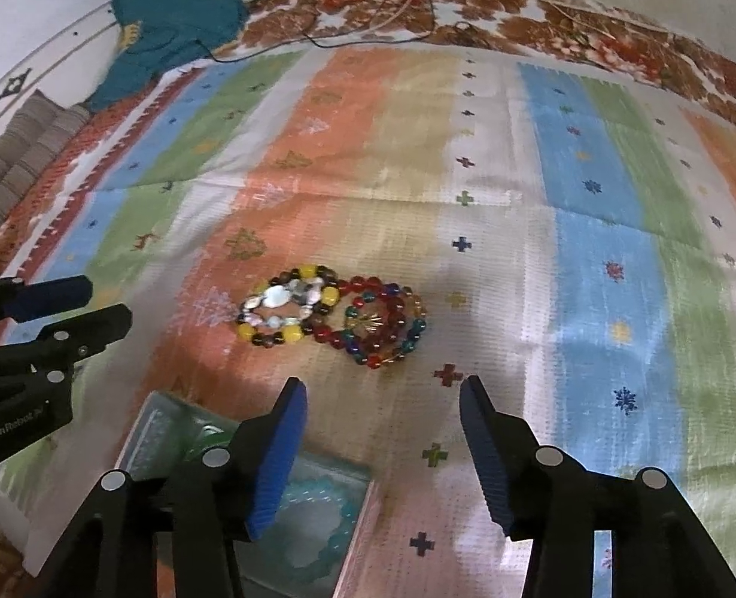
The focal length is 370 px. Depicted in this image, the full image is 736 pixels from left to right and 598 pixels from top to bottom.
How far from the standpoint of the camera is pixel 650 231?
11.24 inches

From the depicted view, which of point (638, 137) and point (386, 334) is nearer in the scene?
point (386, 334)

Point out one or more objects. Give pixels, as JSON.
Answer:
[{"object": "pale blue bracelet", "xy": [325, 531]}]

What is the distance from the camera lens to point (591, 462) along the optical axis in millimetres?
192

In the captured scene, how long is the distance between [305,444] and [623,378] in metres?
0.234

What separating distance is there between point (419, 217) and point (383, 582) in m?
0.282

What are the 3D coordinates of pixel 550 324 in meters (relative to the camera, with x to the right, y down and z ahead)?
(0.136, 0.019, 0.251)

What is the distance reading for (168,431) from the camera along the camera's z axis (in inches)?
7.74

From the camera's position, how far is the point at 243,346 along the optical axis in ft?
0.886

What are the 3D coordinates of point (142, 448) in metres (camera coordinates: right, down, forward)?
(-0.134, 0.087, 0.175)

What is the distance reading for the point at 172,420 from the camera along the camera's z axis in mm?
198

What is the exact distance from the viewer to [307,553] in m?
0.181

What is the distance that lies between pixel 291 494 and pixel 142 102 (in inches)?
29.97

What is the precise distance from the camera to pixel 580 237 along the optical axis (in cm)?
28.6

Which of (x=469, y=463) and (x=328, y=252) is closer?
(x=469, y=463)

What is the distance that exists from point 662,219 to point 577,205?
0.111 m

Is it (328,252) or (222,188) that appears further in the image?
(222,188)

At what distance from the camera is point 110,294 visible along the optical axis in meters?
0.307
